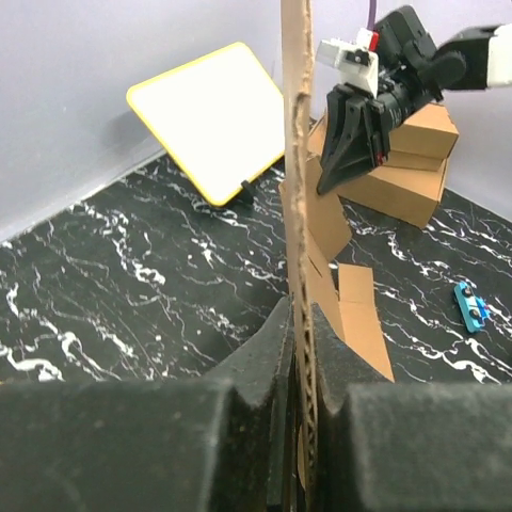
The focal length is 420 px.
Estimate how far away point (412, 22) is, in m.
0.505
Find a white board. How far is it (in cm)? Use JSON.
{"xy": [212, 109], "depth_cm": 68.8}
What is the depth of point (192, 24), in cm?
69.6
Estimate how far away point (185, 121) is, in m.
0.644
